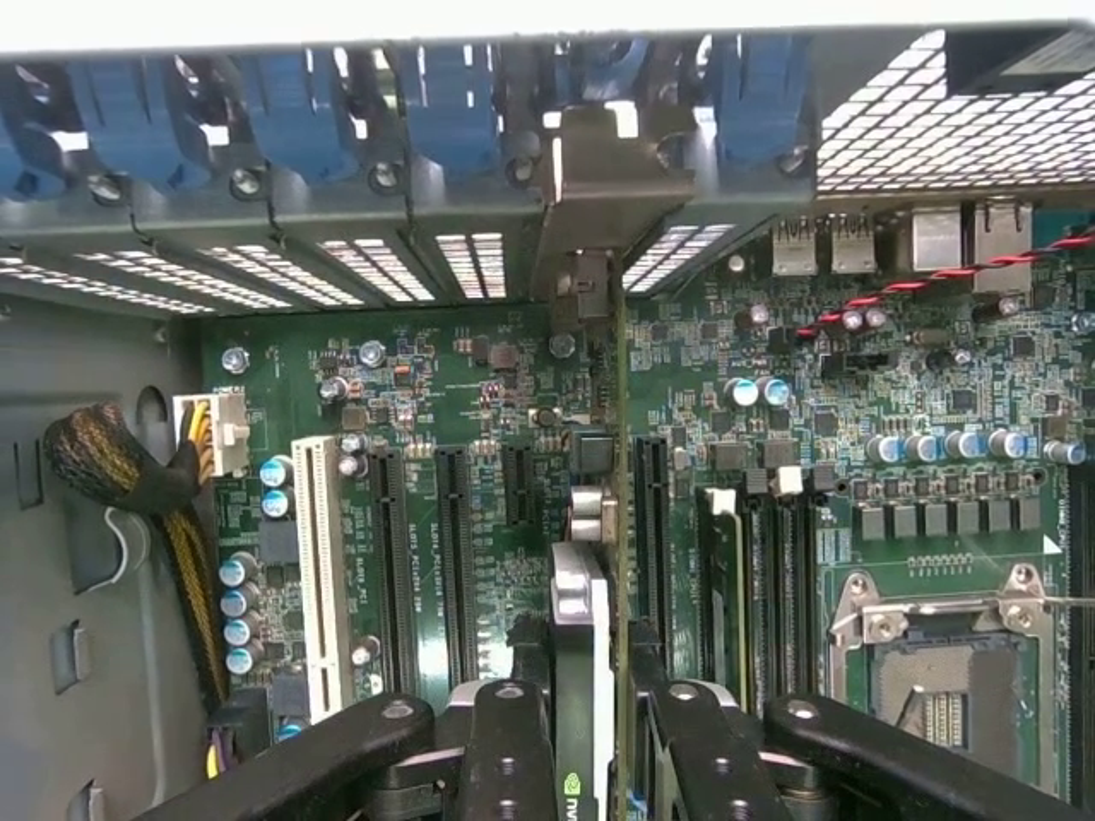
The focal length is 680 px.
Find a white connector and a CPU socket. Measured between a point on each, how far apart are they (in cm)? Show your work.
White connector: pixel (317, 567), depth ≈ 19.8 cm
CPU socket: pixel (941, 650), depth ≈ 21.9 cm
Offset in the image plane ≈ 20.0 cm
Depth offset = 21.9 - 19.8 = 2.1 cm
Straight-line distance = √(offset in the image plane² + depth offset²) = √(20.0² + 2.1²) = 20.1 cm
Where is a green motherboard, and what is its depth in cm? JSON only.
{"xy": [464, 378], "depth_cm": 21.0}
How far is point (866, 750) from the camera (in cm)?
8.9
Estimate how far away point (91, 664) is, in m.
0.159
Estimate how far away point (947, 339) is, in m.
0.215
